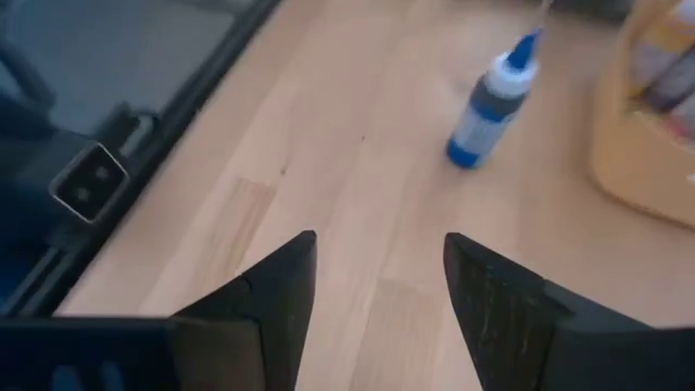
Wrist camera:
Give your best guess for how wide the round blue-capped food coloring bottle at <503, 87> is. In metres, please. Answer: Approx. 0.033 m
